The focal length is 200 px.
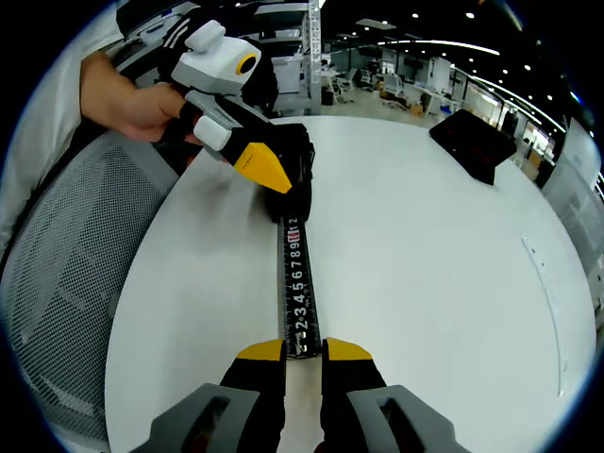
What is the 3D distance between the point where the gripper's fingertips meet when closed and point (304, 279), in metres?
0.038

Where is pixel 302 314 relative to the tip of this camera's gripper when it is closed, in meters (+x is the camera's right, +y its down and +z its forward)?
(-0.005, -0.012, 0.000)

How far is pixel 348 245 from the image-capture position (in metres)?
0.185

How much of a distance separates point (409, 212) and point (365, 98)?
449.3cm

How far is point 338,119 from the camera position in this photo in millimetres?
426

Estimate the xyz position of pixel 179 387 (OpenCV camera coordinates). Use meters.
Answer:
(-0.097, 0.115, 0.101)

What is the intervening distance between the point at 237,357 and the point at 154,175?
0.323 m

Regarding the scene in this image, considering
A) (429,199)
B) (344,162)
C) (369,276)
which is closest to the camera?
(369,276)

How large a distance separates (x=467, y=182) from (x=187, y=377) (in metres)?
0.476

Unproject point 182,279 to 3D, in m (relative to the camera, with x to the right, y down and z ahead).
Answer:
(-0.116, 0.038, 0.163)

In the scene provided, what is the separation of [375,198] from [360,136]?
0.204 m

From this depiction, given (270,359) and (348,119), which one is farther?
(348,119)

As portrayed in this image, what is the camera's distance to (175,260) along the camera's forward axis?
6.97 inches

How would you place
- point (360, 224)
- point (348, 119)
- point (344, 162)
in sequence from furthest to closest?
point (348, 119) → point (344, 162) → point (360, 224)

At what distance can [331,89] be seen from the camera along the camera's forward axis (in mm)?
2903

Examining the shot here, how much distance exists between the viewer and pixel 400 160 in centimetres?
29.3

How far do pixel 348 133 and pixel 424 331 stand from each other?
14.70 inches

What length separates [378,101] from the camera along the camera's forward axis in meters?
3.301

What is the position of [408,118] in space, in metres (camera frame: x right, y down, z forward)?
(1.813, -2.123, 2.676)

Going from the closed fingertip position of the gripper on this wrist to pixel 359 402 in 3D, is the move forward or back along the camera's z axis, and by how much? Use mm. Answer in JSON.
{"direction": "back", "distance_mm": 79}

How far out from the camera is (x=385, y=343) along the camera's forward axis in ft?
0.419

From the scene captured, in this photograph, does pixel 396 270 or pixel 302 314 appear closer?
pixel 302 314

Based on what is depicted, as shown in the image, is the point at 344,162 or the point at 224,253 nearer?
the point at 224,253

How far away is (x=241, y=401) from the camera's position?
0.047 m

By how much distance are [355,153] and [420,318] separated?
0.876 feet

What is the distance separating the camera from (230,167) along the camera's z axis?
0.938ft

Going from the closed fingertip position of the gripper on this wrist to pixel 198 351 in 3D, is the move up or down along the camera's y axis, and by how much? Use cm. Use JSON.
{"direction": "down", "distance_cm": 2.5}
